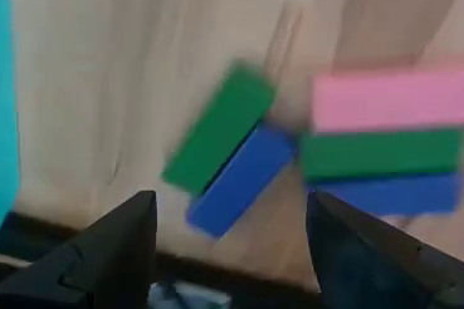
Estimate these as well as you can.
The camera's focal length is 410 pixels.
Q1. The blue block at pixel (243, 176) from the green block at pixel (219, 127), distance? In metres, please. Round it. Tell me briefly.
A1. I'd say 0.03 metres.

Q2. Quick one: is the green block at pixel (219, 127) under 0.01 metres wide?
A2. no

